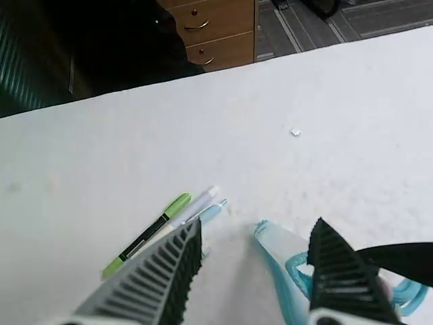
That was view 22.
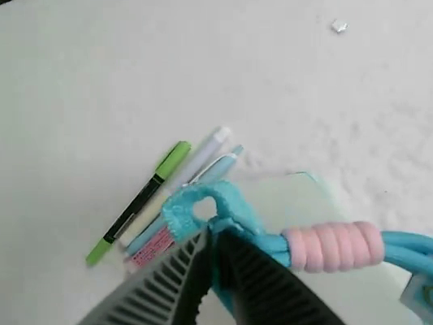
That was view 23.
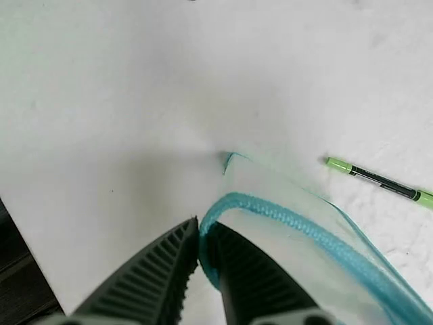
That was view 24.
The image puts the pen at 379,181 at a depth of 12.1in.
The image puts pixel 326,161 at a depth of 12.2in.
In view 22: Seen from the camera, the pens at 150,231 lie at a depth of 15.2in.
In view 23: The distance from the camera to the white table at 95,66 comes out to 14.1in.
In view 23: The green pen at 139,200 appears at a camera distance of 12.6in.
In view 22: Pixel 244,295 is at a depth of 13.7in.
